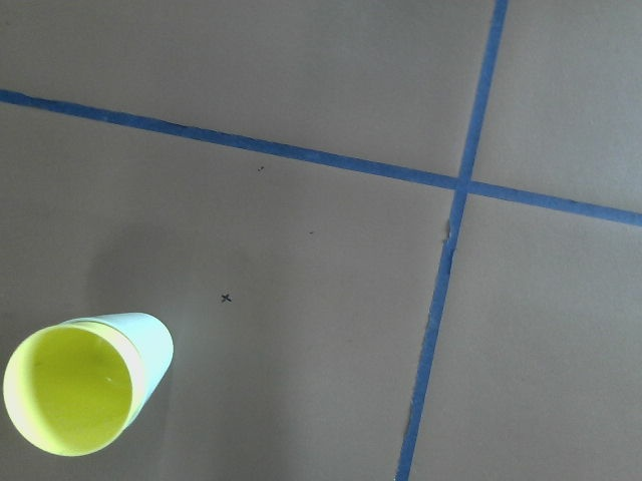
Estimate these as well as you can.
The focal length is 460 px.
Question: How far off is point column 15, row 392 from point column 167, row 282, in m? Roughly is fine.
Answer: Approx. 0.12 meters

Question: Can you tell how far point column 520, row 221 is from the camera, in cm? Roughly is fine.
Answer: Approx. 37 centimeters

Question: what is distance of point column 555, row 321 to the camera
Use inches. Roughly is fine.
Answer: Approx. 14 inches

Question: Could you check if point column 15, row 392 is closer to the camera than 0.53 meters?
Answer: Yes

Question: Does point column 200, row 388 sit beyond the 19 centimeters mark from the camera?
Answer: Yes

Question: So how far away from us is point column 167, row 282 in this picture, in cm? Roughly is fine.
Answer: Approx. 37 centimeters

